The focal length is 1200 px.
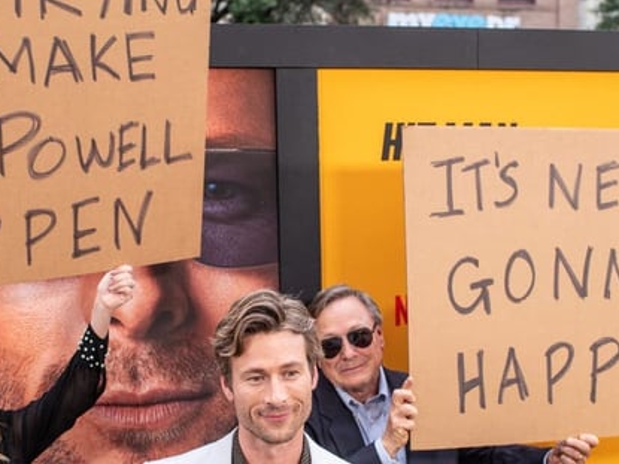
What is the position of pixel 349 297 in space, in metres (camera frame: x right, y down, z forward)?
(0.11, 0.19, 3.43)

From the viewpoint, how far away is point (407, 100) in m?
4.04

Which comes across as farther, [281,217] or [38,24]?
[281,217]

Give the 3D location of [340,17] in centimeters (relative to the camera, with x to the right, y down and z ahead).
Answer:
(57, -397, 2247)

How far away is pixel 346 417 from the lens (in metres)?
3.46

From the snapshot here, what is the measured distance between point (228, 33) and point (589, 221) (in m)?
1.27

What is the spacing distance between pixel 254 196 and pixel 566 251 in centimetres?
103

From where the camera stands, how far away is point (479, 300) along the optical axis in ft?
11.2

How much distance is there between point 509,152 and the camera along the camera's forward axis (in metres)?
3.47

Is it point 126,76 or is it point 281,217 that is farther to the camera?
point 281,217

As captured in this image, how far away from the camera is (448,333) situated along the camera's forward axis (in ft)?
11.1

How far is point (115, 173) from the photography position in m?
3.24

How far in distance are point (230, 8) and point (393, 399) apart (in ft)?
59.5

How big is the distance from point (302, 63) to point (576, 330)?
3.97ft

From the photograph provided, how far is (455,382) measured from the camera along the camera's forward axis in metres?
3.40

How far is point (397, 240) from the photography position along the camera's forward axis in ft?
13.4

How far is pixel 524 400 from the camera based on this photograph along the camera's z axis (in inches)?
137

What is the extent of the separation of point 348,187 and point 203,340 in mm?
699

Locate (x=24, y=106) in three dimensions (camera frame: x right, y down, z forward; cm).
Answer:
(-75, -33, 317)

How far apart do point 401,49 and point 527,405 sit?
49.1 inches
